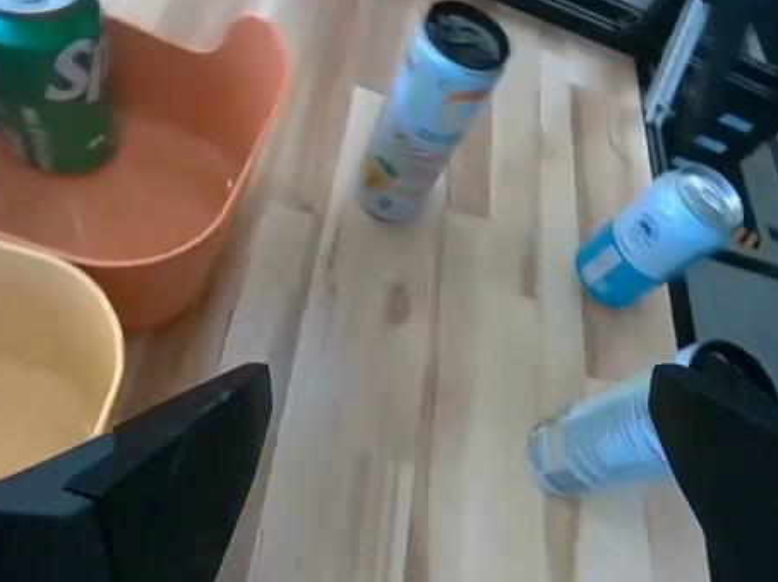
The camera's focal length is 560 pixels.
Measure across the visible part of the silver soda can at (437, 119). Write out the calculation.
Physical size: about 5.1 cm
Opposite edges: (392, 93), (463, 134)
Size in the image = sqrt((463 - 392)^2 + (134 - 93)^2) = 82 px
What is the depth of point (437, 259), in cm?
43.5
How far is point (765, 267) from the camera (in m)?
2.134
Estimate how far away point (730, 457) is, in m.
0.084
